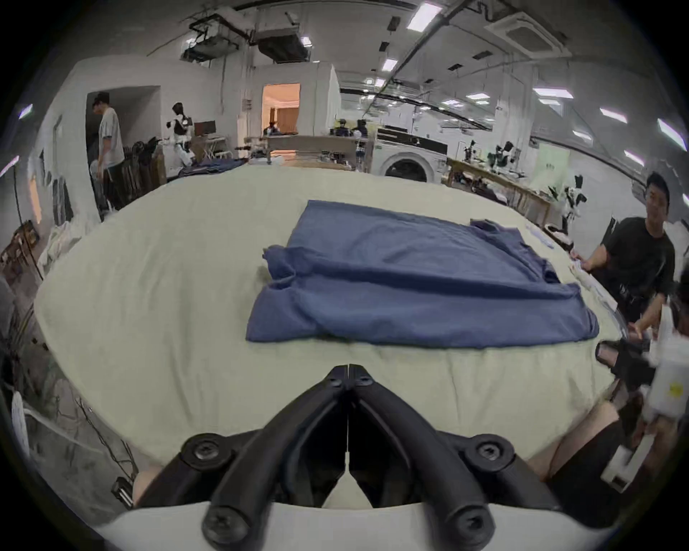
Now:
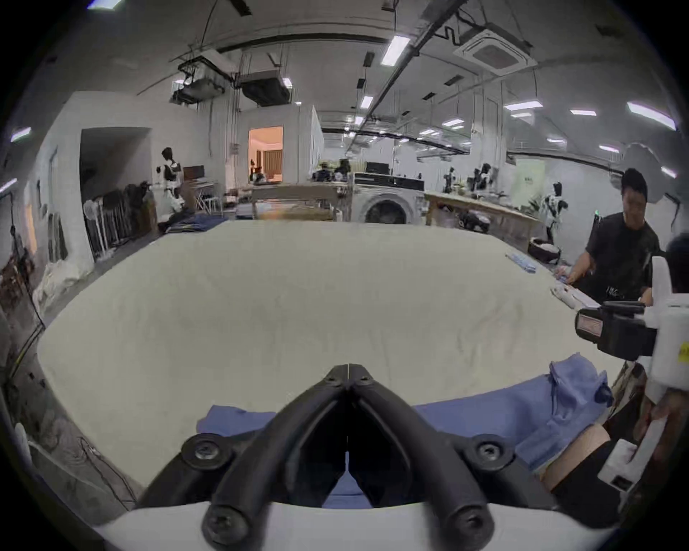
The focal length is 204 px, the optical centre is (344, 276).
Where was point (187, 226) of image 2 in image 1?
[199, 169]
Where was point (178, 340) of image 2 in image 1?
[187, 264]
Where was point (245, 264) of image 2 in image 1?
[265, 197]
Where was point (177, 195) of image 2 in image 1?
[187, 149]
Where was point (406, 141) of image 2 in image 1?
[427, 109]
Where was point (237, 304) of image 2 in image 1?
[257, 229]
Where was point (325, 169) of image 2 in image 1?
[343, 126]
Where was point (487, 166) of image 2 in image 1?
[509, 144]
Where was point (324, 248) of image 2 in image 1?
[347, 190]
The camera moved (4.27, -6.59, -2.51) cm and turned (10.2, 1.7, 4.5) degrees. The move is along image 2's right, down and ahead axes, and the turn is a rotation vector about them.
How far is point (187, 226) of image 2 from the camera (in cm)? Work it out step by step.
Match in image 1: (199, 169)
Lens distortion: too large to triangulate
Depth ≈ 78.5 cm
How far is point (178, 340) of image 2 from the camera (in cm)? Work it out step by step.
Match in image 1: (187, 264)
Lens distortion: too large to triangulate
Depth ≈ 26.2 cm
